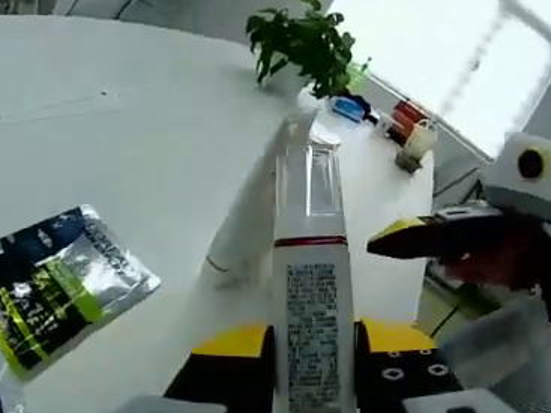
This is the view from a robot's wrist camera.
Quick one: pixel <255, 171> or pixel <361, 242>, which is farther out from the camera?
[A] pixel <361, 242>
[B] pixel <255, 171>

[A]

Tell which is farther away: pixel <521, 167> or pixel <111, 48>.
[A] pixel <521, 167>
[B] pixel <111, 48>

[B]

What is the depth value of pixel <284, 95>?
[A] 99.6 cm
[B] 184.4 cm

[A]

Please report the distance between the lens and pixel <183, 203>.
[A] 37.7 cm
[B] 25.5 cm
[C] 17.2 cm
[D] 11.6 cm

[A]

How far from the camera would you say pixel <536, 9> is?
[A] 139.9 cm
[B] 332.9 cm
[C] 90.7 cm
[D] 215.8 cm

[A]

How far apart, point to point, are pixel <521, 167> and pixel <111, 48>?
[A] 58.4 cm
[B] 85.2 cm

[B]

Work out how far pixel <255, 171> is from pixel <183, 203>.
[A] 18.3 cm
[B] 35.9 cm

[A]

